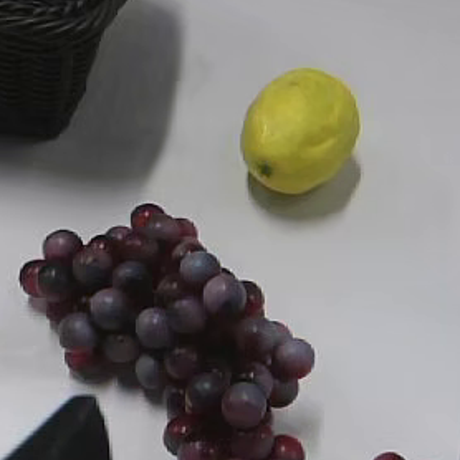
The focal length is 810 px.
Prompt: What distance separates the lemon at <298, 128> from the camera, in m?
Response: ~0.41 m

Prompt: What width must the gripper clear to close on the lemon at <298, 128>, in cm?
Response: ~6 cm

